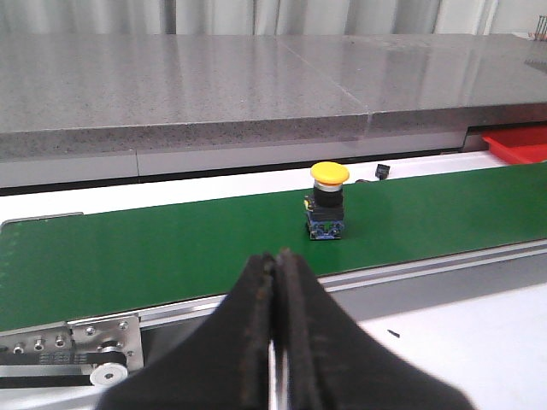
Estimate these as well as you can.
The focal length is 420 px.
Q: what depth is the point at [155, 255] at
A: 39.8 cm
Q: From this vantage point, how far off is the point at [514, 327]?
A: 43.4 cm
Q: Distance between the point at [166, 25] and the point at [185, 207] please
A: 81.9 cm
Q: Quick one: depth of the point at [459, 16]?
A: 142.1 cm
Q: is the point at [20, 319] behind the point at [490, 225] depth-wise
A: no
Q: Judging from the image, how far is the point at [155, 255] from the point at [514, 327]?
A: 36.9 cm
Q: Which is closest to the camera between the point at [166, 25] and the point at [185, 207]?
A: the point at [185, 207]
